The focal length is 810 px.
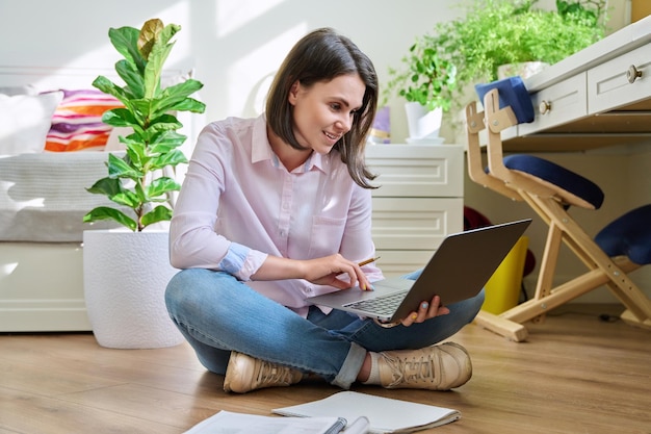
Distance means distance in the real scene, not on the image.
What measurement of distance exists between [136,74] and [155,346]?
0.75m

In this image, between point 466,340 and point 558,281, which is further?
point 558,281

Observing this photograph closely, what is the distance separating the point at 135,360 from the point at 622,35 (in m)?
1.39

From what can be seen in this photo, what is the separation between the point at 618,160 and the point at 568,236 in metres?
0.89

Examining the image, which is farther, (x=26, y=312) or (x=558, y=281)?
(x=558, y=281)

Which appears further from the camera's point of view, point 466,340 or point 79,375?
point 466,340

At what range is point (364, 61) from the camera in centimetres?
160

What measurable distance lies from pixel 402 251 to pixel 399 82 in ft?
2.81

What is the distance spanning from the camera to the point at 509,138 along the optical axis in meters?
2.73

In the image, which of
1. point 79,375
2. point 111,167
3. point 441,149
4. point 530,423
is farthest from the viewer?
point 441,149

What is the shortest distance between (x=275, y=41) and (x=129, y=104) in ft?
4.23

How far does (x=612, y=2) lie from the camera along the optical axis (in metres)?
3.24

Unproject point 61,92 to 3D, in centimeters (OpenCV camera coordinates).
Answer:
(-102, -48, 312)

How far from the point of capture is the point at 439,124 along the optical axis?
121 inches

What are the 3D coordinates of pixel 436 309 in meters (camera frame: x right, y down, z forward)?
(0.19, 0.16, 1.40)

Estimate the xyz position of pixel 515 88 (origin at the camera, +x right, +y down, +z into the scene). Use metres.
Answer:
(0.56, -0.38, 2.38)

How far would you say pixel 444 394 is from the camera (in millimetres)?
1582

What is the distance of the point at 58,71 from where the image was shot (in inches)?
128

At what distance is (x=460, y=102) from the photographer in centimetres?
339

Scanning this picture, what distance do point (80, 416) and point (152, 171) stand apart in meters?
1.11

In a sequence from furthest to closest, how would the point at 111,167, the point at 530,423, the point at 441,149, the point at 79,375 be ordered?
the point at 441,149 → the point at 111,167 → the point at 79,375 → the point at 530,423

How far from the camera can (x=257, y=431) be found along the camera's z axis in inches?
46.3

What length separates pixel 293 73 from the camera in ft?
5.28
